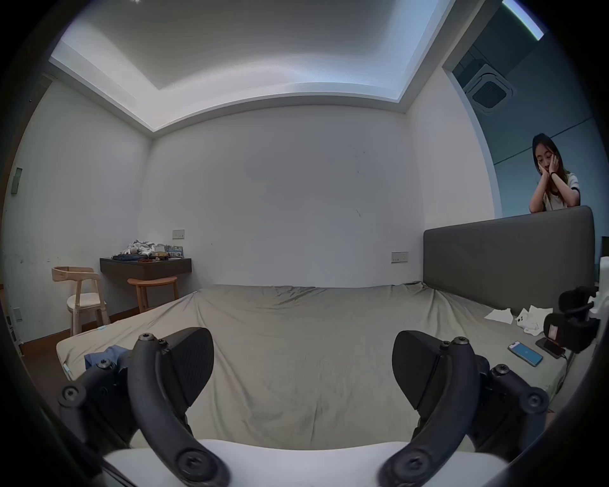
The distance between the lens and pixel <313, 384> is 384 mm.
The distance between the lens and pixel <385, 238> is 1508 mm.
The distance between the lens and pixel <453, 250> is 1019 mm.
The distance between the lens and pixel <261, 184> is 1559 mm.
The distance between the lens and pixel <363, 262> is 1514 mm.
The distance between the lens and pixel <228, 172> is 1573 mm.
